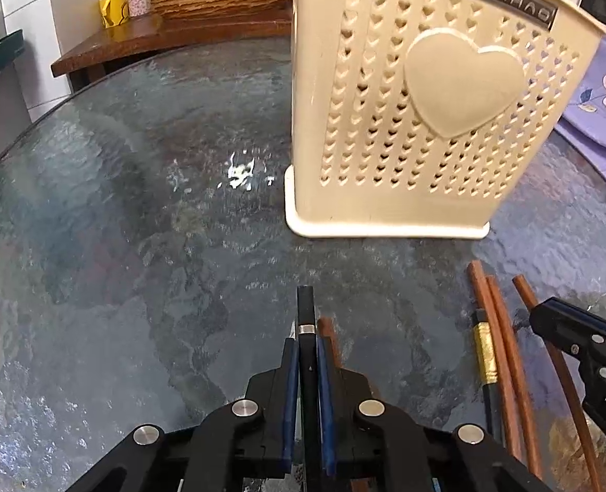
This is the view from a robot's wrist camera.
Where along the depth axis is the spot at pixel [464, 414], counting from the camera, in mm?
That's 121 mm.
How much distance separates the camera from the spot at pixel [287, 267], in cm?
I'd estimate 16.7 cm.
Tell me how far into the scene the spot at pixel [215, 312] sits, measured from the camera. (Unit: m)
About 0.149 m from the camera.
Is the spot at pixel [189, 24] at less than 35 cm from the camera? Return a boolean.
false
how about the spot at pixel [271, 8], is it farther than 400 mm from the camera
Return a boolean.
true
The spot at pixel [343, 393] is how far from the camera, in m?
Around 0.085 m.
